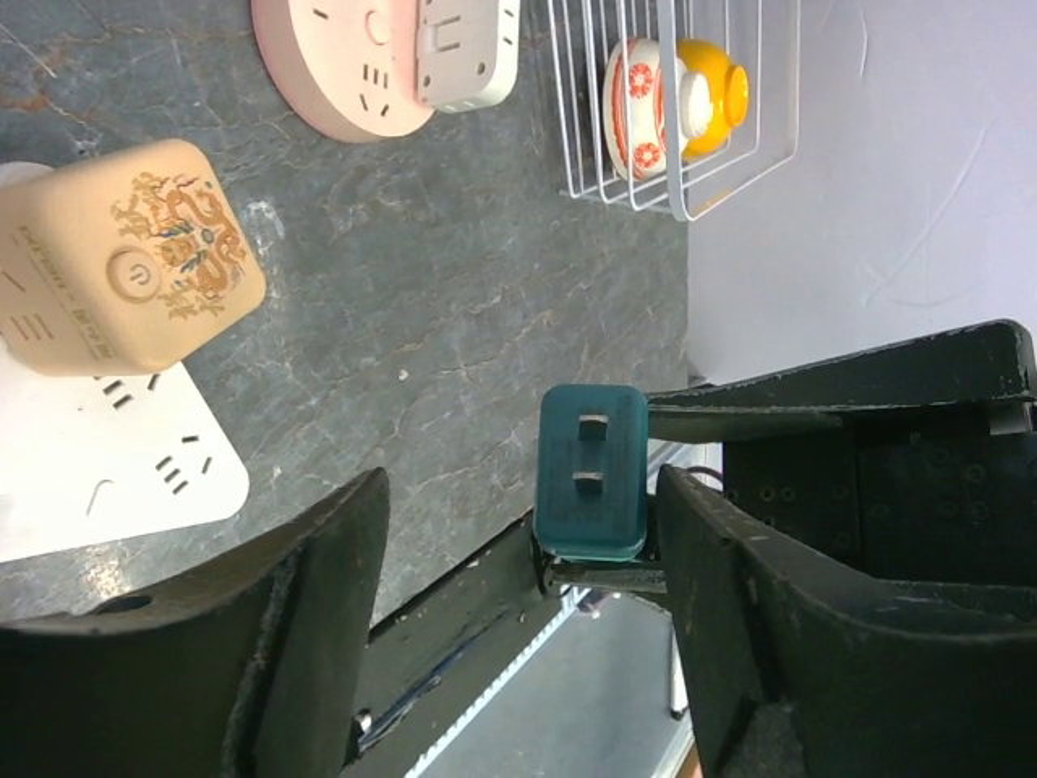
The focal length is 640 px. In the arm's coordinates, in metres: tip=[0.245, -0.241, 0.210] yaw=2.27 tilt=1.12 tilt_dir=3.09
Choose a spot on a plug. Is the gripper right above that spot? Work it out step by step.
Plug: pixel (592, 470)
Going straight down, the gripper lands at: (170, 400)
Gap right in the picture ~ 0.012 m
Gap up in the picture ~ -0.001 m
Picture right, in the arm's axes = (cos(yaw), sin(yaw)) = (cos(2.27), sin(2.27)) = (-0.644, 0.765)
Picture up, in the arm's axes = (-sin(yaw), cos(yaw)) = (-0.765, -0.644)
Move = gap right * picture right + gap up * picture up = 0.012 * (-0.644, 0.765) + (-0.001) * (-0.765, -0.644) = (-0.007, 0.010) m
Goal = tip + move = (0.245, -0.241) + (-0.007, 0.010) = (0.238, -0.231) m
Length of the move = sqrt((-0.007)**2 + 0.010**2) = 0.012 m
Lined up (within 0.02 m)? 0.012 < 0.02, so yes
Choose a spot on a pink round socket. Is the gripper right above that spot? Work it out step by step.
Pink round socket: pixel (349, 65)
Going straight down, the gripper lands at: (170, 400)
Gap right in the picture ~ 0.093 m
Gap up in the picture ~ 0.146 m
Picture right, in the arm's axes = (cos(yaw), sin(yaw)) = (cos(2.27), sin(2.27)) = (-0.644, 0.765)
Picture up, in the arm's axes = (-sin(yaw), cos(yaw)) = (-0.765, -0.644)
Move = gap right * picture right + gap up * picture up = 0.093 * (-0.644, 0.765) + 0.146 * (-0.765, -0.644) = (-0.172, -0.023) m
Goal = tip + move = (0.245, -0.241) + (-0.172, -0.023) = (0.073, -0.264) m
Length of the move = sqrt((-0.172)**2 + (-0.023)**2) = 0.174 m
Lined up (within 0.02 m)? 0.174 >= 0.02, so no
